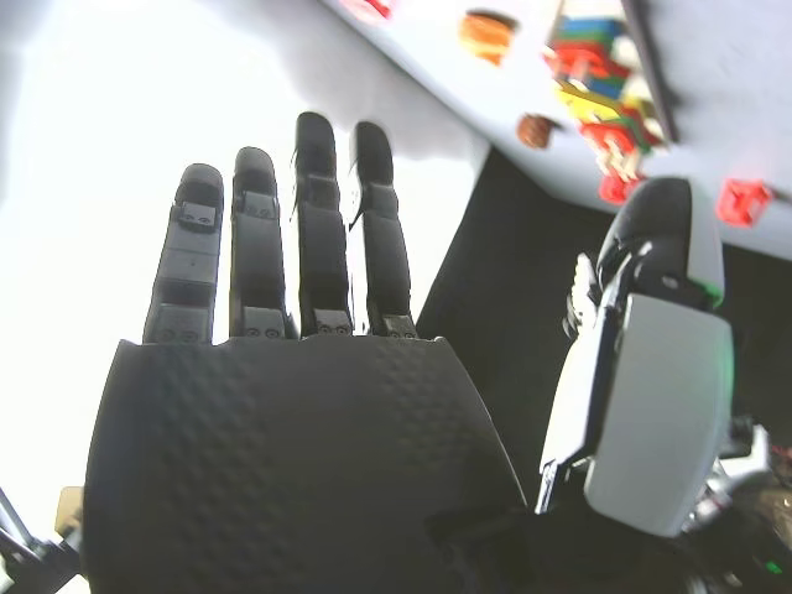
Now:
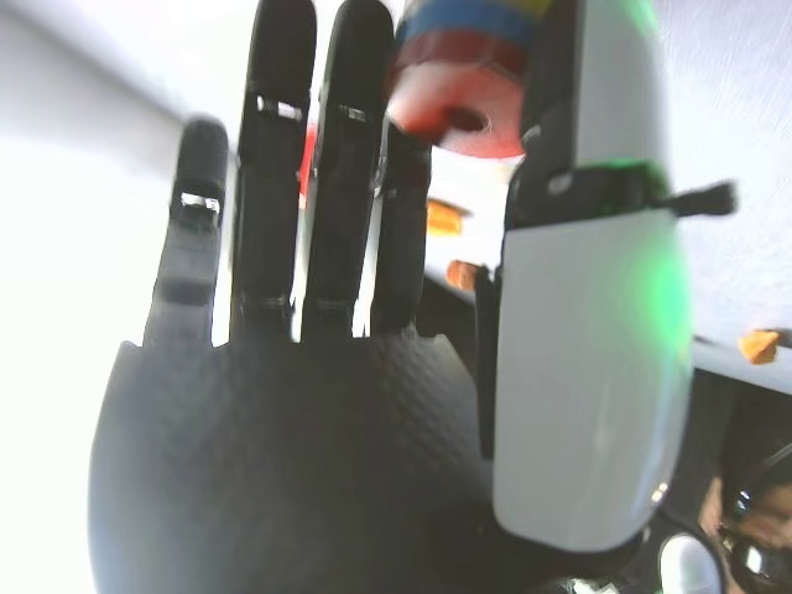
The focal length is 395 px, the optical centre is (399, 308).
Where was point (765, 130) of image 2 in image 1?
out of view
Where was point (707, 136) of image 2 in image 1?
out of view
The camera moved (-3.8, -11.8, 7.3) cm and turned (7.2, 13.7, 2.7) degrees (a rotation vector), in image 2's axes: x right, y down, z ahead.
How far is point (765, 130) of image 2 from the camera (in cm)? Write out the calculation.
Same point in image 1: out of view, so can't triangulate
Estimated depth ≈ 11.3 cm
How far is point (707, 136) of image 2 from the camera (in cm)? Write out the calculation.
Same point in image 1: out of view, so can't triangulate
Estimated depth ≈ 12.4 cm
